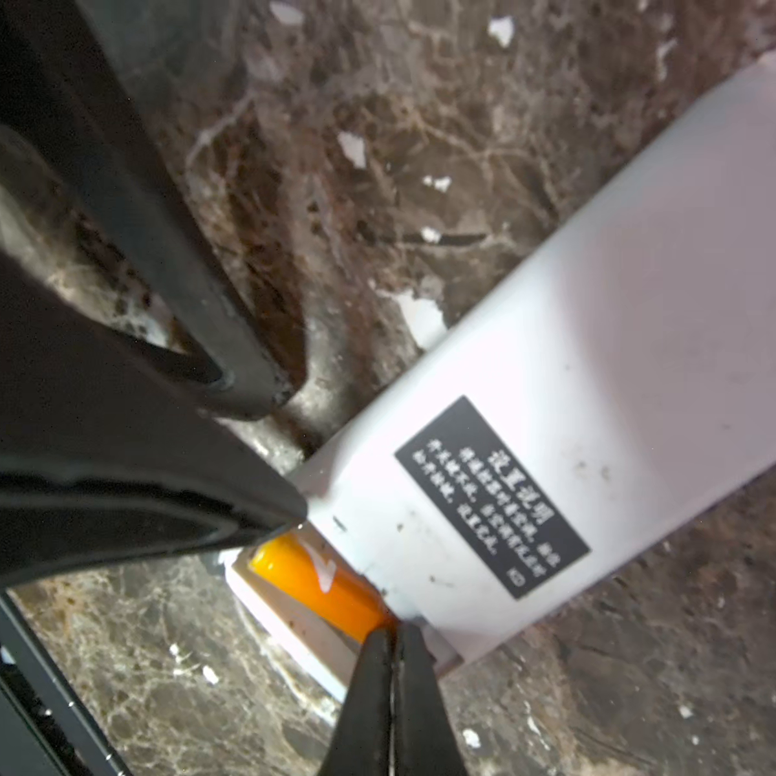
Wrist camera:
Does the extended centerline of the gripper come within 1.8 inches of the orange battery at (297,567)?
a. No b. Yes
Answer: b
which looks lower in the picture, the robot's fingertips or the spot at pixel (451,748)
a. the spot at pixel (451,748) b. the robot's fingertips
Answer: a
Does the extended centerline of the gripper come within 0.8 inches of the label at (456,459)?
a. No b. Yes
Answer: a
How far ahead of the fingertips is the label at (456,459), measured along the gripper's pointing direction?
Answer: 6 millimeters
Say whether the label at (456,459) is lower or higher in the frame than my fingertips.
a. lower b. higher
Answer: b
